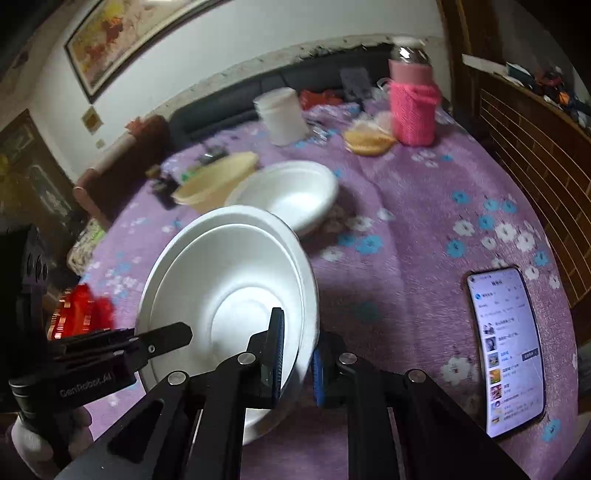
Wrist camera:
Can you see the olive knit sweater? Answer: Nope
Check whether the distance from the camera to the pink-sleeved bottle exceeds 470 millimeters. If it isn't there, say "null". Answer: Nope
